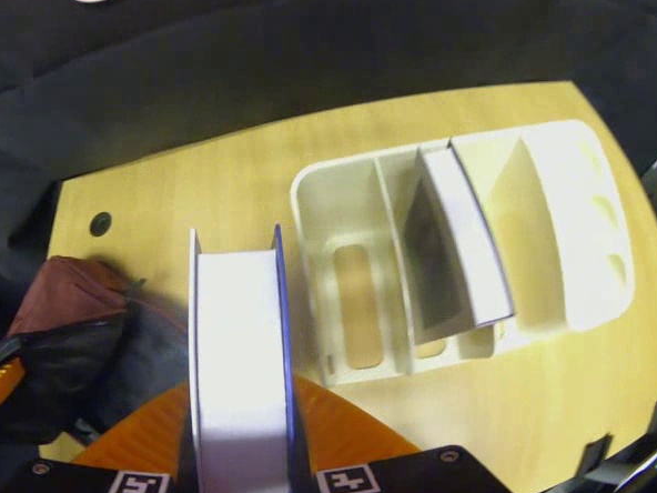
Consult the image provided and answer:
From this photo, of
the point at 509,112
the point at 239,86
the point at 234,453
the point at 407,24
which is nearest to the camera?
the point at 234,453

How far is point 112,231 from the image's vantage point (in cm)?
55.5

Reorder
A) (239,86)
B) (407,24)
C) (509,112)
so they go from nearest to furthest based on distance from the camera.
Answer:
(407,24), (239,86), (509,112)

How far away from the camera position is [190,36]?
0.291 meters

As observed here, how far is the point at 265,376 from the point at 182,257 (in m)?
0.460

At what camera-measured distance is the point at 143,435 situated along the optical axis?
85mm

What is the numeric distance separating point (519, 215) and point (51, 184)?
84.5 centimetres

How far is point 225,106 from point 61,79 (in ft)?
0.772

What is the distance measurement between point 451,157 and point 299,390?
239mm

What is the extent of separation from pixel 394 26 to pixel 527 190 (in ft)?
0.800

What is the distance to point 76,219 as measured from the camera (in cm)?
57.4

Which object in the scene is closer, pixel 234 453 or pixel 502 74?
pixel 234 453

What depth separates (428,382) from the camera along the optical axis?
1.397ft

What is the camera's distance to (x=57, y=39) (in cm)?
22.8

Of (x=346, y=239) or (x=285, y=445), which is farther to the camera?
(x=346, y=239)

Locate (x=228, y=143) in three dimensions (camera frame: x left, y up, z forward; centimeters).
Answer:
(16.8, 20.3, 58.1)

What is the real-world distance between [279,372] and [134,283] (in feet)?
1.587

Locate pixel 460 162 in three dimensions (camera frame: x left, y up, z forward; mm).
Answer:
(-113, 75, 277)

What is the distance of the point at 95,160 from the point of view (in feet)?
1.755

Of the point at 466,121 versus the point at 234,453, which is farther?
the point at 466,121

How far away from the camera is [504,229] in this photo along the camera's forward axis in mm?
429

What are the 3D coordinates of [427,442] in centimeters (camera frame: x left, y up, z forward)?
(-15.2, -28.8, 39.8)

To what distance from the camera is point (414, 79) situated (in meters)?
0.461
